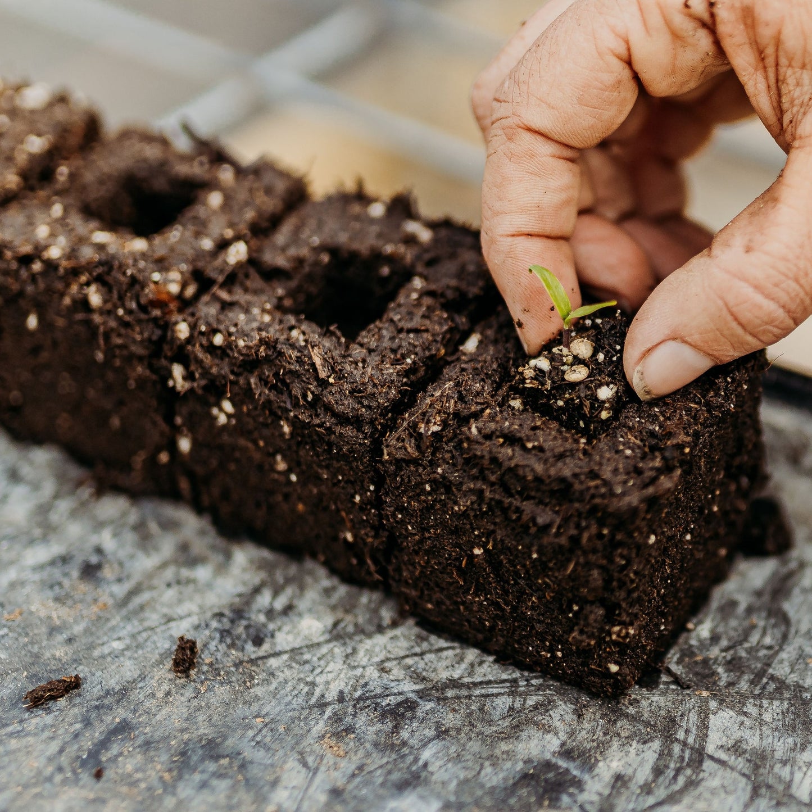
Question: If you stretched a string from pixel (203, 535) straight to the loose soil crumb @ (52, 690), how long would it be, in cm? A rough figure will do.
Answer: ~5 centimetres

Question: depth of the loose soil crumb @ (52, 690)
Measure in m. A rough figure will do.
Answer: 0.22 metres.

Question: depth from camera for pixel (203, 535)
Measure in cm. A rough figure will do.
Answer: Pixel (203, 535) sits about 26 centimetres away.

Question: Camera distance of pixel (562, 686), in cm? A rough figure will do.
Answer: The camera is 22 centimetres from pixel (562, 686).

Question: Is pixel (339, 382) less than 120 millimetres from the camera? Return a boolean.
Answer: false

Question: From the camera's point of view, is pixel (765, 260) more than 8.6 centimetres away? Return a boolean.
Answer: true

